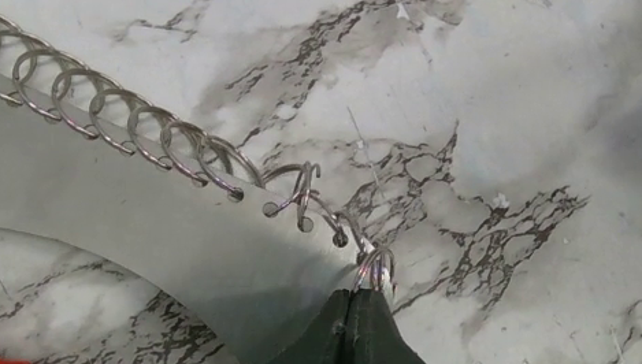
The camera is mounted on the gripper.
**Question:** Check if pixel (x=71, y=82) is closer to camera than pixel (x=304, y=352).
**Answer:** nope

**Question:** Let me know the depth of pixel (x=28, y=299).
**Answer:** 16 cm

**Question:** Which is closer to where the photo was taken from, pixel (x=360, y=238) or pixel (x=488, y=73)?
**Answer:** pixel (x=360, y=238)

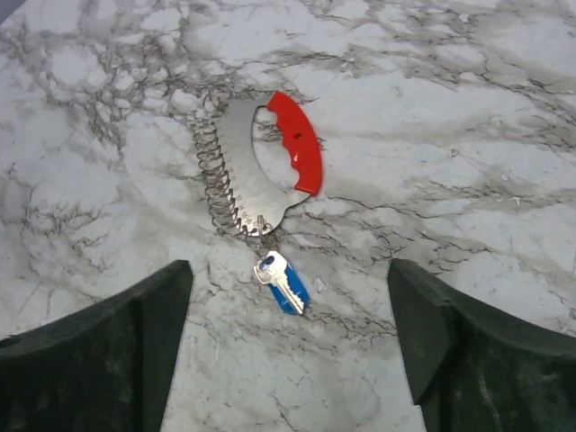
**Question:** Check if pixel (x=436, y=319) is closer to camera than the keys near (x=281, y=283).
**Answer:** yep

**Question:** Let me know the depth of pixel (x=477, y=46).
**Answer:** 33 cm

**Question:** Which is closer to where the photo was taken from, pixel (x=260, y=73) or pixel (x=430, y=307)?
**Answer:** pixel (x=430, y=307)

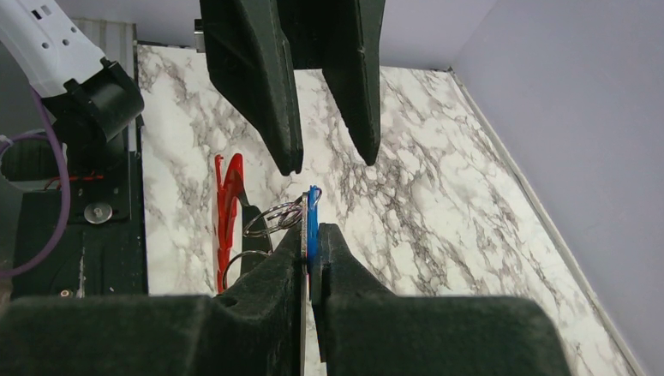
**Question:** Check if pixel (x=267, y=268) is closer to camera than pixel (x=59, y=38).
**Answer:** yep

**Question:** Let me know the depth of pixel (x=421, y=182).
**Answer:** 68 cm

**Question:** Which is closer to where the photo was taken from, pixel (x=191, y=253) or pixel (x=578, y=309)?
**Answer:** pixel (x=191, y=253)

